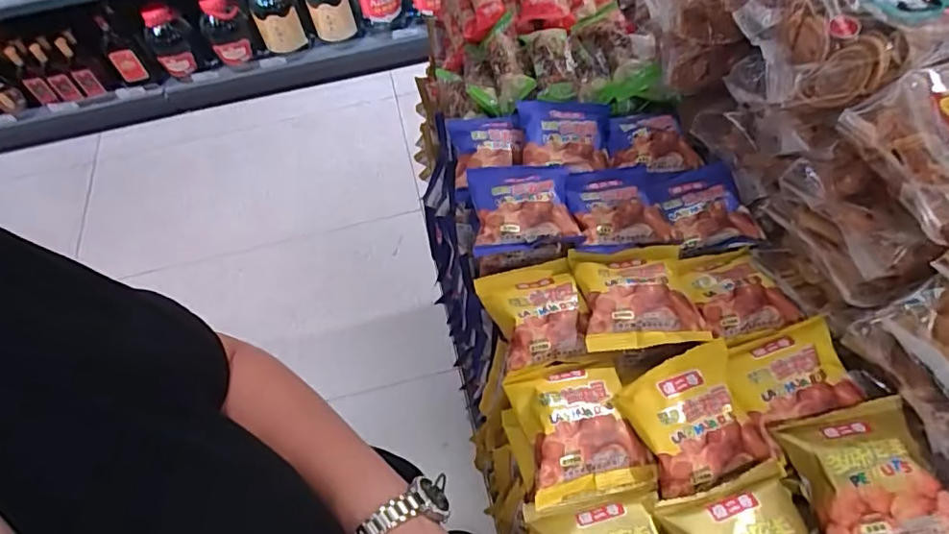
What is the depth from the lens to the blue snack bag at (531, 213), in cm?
44.3
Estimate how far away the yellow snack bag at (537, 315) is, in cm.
40.6
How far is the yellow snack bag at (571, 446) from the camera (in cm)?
36.1
